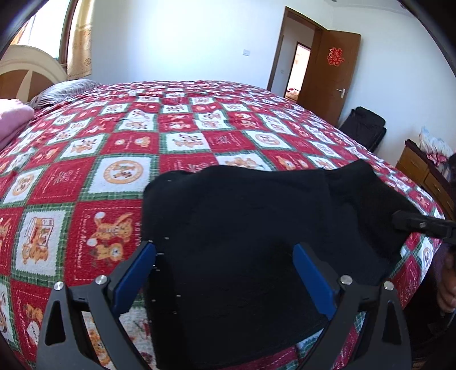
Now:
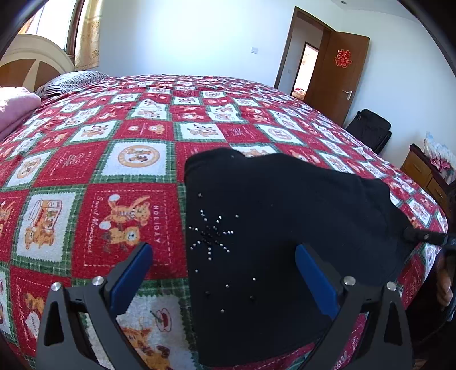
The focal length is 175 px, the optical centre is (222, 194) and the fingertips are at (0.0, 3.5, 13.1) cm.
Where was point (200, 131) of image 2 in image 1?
[185, 142]
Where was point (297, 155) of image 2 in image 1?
[283, 161]
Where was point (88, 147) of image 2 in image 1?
[76, 164]
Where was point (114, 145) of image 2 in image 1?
[101, 161]
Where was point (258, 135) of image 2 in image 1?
[244, 142]
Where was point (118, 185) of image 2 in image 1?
[104, 202]
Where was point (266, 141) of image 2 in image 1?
[252, 148]
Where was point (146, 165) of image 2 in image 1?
[130, 181]
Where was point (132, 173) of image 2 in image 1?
[116, 190]
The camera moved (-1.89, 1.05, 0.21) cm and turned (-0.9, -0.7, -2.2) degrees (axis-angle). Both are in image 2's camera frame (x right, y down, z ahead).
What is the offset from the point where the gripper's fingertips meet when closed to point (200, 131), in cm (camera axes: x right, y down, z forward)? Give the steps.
Match in image 1: (185, 142)
Lens distortion: small
Without the rotation = (185, 142) rotated by (0.9, 0.7, 2.2) degrees = (189, 138)
Disparity in x = 189 − 200 = -11 px
Pixels from centre = 189 − 222 = -33 px
Depth = (focal length × move right − pixels from centre × move ahead) ÷ disparity = (175 × (-1.89) − (-33) × 0.21) ÷ (-11) = (-330.75 − (-6.93)) ÷ (-11) = -323.82 ÷ (-11) = 29.4 cm
Right of the camera ≈ -3.9 cm
Down from the camera ≈ -11.2 cm
From the fingertips = (right, down, depth) − fingertips = (-3.9, -11.2, 29.4) − (0.0, 3.5, 13.1) = (-3.9, -14.7, 16.3) cm
Between the fingers? no
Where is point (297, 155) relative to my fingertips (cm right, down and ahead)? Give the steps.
Match in image 1: (283, 161)
Lens distortion: too large to triangulate
Depth by eye ≈ 27.4 cm
Right of the camera ≈ 12.7 cm
Down from the camera ≈ -6.6 cm
From the fingertips = (right, down, depth) − fingertips = (12.7, -6.6, 27.4) − (0.0, 3.5, 13.1) = (12.7, -10.1, 14.3) cm
Between the fingers? no
